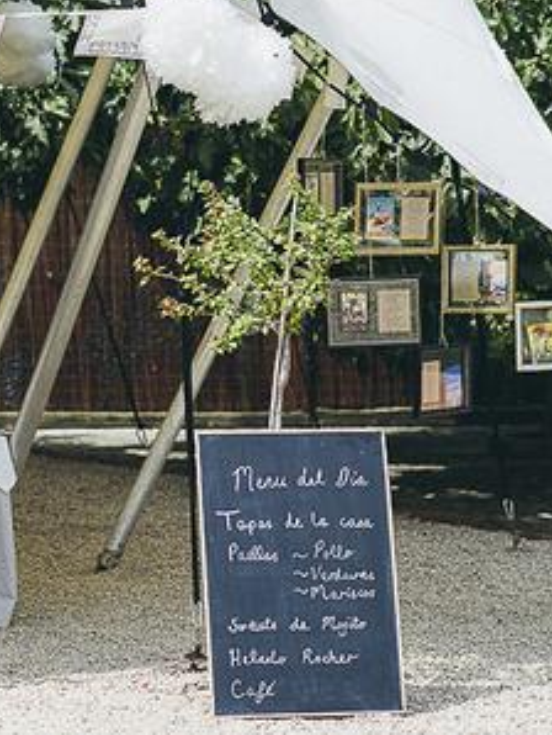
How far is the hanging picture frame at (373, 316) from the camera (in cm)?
818.8
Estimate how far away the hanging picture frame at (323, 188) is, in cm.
833.6
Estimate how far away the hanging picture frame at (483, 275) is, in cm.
858.6
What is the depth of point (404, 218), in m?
8.336
